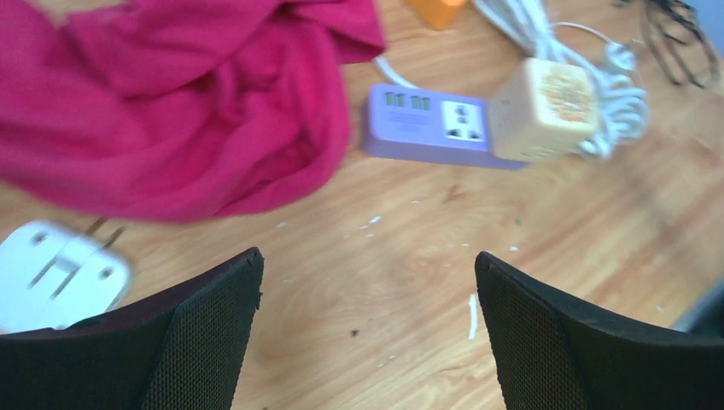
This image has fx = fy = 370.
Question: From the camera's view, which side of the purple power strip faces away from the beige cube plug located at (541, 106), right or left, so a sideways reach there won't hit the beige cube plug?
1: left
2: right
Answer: 1: left

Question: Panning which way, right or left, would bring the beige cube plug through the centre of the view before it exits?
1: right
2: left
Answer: 1: right

